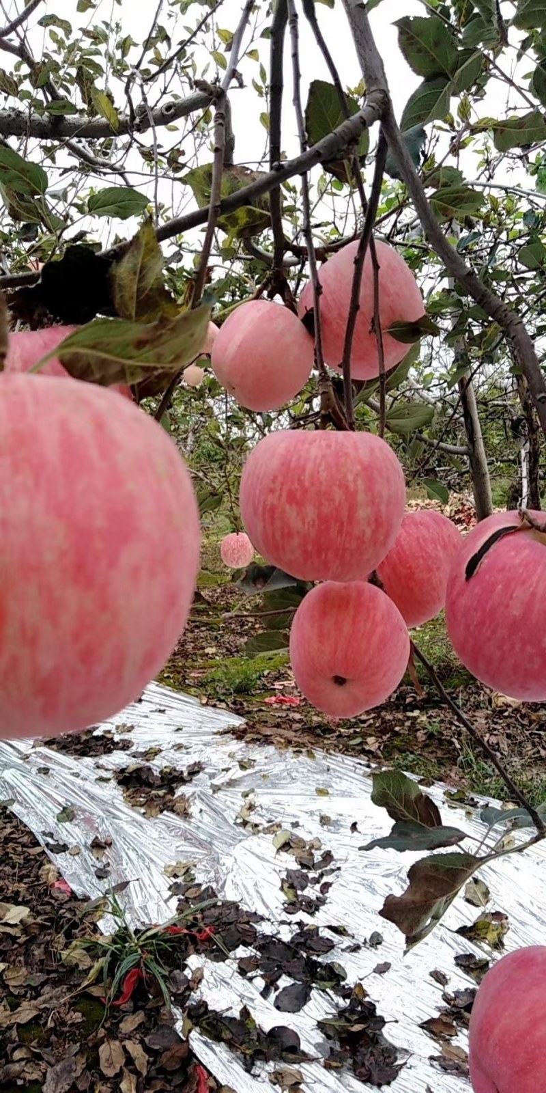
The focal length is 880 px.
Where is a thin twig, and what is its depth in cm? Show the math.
Pixel: (358, 279)
Edge pixels: (349, 427), (380, 130)
Size in pixels = √((380 - 349)² + (427 - 130)²) = 299 px
Real size ≈ 17.6 cm
Distance = focal length × real size / size in pixels = 880 × 17.6 / 299 = 51.8 cm
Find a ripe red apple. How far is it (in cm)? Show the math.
Pixel: (322, 502)
Edge pixels: (241, 489), (401, 515)
Size in pixels = √((401 - 241)² + (515 - 489)²) = 162 px
Real size ≈ 9.8 cm
Distance = focal length × real size / size in pixels = 880 × 9.8 / 162 = 53.2 cm
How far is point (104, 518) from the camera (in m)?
0.303
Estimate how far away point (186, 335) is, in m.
0.316
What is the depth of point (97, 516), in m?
0.302
